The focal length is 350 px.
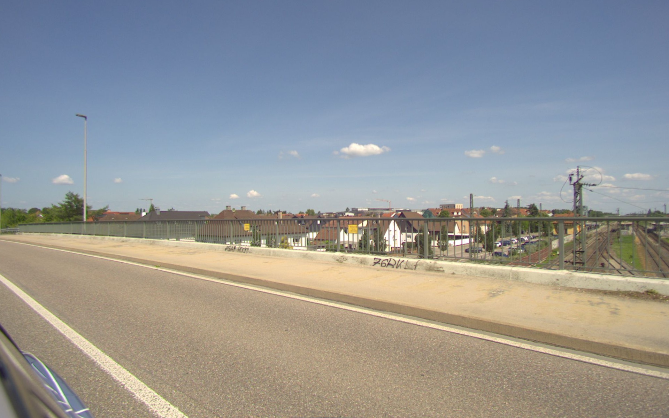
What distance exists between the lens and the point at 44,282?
8.02 m

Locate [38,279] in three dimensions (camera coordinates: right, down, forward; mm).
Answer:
(-7180, 1713, 8591)

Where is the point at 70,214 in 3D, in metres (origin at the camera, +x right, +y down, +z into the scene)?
(-28.00, 0.73, 37.66)

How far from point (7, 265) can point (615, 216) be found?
16.3 meters

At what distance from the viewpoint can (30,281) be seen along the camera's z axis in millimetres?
8246

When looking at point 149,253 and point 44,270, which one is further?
point 149,253

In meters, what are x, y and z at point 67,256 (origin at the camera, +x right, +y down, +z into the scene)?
(-10.70, 1.92, 14.21)

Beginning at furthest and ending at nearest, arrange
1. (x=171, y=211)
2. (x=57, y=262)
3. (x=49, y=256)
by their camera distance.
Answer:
(x=171, y=211) > (x=49, y=256) > (x=57, y=262)

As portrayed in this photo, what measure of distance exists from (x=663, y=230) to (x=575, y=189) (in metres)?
17.8

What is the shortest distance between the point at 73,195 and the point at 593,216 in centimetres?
4439

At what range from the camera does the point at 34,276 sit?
358 inches

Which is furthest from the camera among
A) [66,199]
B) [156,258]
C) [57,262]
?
[66,199]

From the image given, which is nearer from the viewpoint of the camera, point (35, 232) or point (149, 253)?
point (149, 253)

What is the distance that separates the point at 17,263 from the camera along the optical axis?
12.1 metres

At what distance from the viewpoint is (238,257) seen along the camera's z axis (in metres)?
10.9

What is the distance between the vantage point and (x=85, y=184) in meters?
24.6

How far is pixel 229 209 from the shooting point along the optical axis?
58.2 m

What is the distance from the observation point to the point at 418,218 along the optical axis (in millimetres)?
7715

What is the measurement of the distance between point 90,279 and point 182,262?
2.23m

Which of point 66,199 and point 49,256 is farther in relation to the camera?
point 66,199

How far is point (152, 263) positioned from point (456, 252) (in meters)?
8.60

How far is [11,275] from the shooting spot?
9244 mm

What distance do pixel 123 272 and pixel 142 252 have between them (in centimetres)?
450
